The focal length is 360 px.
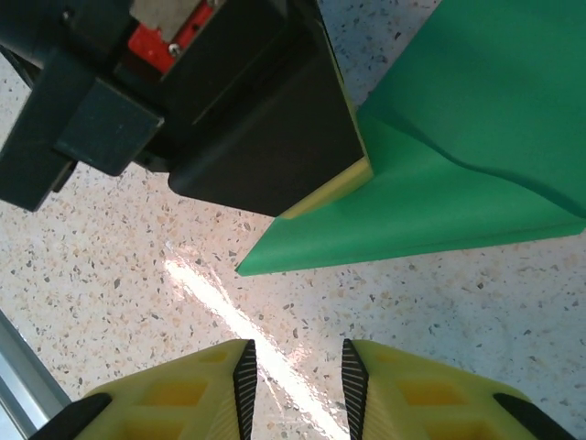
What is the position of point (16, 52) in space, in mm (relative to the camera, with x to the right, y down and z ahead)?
(-58, -35, 74)

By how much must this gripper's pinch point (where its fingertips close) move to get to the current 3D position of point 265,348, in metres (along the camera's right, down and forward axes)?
(-0.014, 0.020, 0.064)

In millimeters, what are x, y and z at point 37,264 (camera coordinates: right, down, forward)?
(-146, 23, 201)

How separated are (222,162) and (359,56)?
0.314 ft

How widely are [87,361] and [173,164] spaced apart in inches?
5.42

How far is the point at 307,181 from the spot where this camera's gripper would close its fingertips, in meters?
0.050

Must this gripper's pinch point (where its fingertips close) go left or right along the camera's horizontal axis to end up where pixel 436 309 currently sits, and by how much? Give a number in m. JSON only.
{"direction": "right", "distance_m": 0.054}

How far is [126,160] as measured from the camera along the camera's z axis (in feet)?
0.220

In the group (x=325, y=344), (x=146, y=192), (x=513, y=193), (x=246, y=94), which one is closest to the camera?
(x=246, y=94)

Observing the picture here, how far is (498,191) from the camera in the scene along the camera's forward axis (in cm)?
12.3

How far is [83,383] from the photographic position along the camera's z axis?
183 mm

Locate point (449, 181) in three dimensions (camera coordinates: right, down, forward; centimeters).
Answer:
(5.8, -1.6, 13.3)

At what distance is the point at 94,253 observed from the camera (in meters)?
0.190

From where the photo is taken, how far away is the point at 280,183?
0.108 metres

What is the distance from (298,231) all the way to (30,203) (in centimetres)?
9.5

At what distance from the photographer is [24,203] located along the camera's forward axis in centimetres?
7.3

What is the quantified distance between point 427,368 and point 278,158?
6.3 centimetres

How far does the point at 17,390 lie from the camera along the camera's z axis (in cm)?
19.5

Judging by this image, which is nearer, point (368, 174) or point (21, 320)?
point (368, 174)

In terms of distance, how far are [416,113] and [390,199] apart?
0.040m

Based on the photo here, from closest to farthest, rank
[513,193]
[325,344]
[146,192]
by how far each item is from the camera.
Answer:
[513,193]
[325,344]
[146,192]

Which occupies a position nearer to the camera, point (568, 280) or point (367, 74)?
point (568, 280)

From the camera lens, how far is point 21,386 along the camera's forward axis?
195mm

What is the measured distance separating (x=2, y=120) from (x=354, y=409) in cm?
26.4

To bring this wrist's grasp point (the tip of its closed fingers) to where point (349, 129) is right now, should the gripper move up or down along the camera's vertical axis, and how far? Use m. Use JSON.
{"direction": "up", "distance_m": 0.060}

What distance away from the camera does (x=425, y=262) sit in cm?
14.2

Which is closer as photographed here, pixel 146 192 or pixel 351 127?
pixel 351 127
